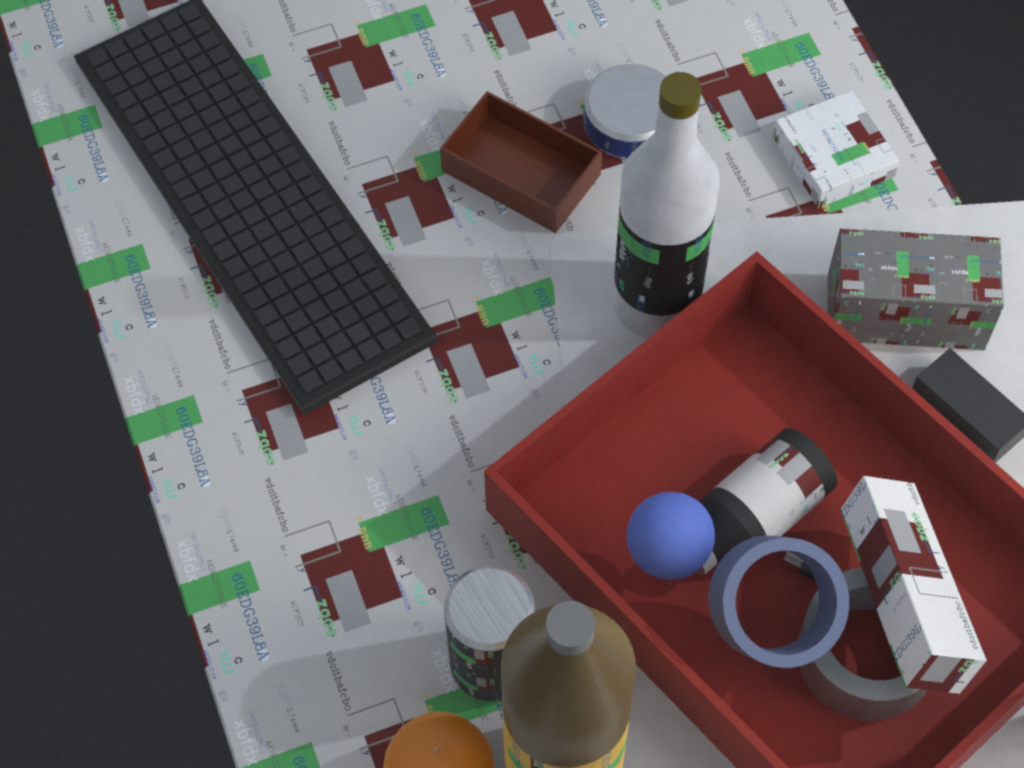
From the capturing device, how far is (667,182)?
1.432m

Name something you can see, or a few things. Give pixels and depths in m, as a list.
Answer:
- can (622, 108): 1.688 m

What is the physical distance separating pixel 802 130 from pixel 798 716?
532 millimetres

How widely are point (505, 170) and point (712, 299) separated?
25.3 cm

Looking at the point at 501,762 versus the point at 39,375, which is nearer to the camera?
the point at 501,762

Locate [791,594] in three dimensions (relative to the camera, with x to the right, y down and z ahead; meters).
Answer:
(0.221, 0.167, 1.504)

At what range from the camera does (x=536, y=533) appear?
4.828ft

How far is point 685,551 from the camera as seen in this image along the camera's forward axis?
1416mm

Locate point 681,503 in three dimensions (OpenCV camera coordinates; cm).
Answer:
(12.7, 9.0, 142.8)

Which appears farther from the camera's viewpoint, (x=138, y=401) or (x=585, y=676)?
(x=138, y=401)

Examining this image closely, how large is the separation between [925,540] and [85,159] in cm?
81.4

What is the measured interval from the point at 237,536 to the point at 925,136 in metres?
1.550

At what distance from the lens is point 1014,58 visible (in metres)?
2.823

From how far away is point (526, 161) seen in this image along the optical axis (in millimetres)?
1701

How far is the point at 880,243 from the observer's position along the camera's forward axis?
157.1cm

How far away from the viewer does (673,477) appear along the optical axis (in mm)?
1553

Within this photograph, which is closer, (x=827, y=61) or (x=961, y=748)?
(x=961, y=748)

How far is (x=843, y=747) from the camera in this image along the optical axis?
1.445m
